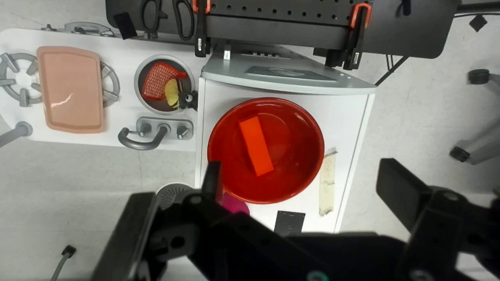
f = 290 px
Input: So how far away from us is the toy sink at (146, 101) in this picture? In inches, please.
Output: 30.9
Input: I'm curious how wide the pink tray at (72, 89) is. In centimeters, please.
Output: 15.4
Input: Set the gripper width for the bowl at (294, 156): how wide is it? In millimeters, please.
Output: 158
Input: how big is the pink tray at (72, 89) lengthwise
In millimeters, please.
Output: 223
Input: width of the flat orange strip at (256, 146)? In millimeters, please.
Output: 29
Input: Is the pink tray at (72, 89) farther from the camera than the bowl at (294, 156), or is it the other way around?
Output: pink tray
